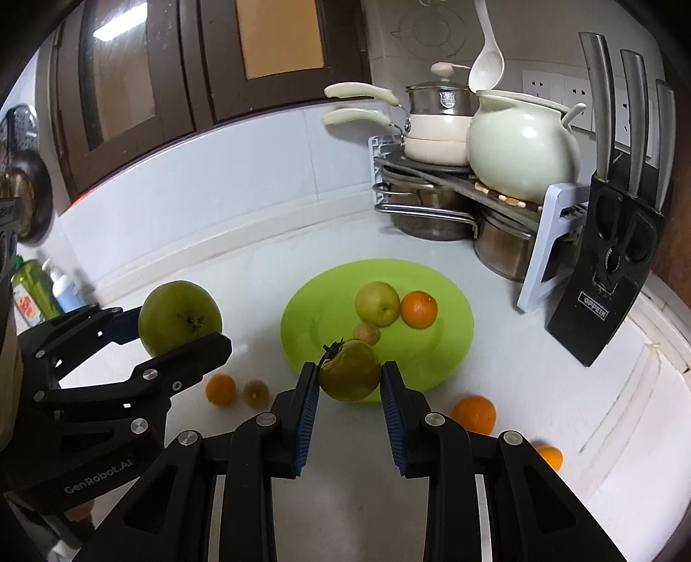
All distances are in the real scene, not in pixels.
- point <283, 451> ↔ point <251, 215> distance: 51.5 cm.
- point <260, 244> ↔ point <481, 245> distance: 41.2 cm.
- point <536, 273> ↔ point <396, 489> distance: 25.4 cm.
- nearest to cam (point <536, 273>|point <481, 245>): Point <536, 273>.
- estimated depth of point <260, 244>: 51.3 cm.
